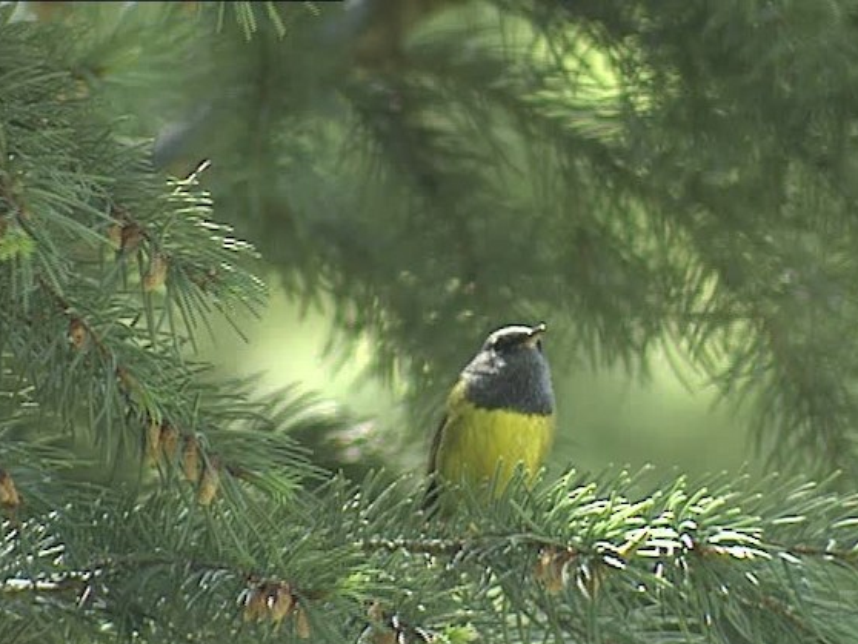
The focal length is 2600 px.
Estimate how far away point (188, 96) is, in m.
1.17
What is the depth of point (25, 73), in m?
0.86
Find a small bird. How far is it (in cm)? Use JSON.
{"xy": [495, 414], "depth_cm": 114.1}
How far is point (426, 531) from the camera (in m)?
0.86
